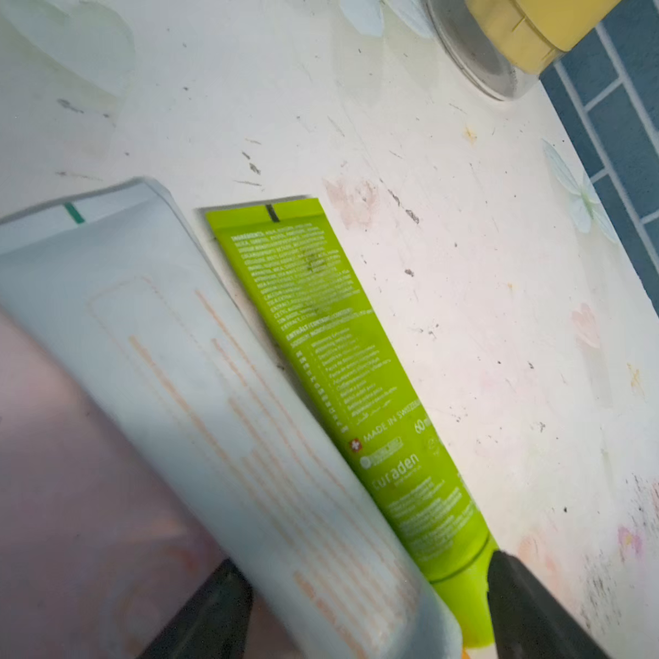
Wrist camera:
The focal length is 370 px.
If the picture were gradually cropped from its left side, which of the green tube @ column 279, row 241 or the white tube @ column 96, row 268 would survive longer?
The green tube.

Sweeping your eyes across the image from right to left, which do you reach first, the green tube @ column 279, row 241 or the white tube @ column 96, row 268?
The green tube.

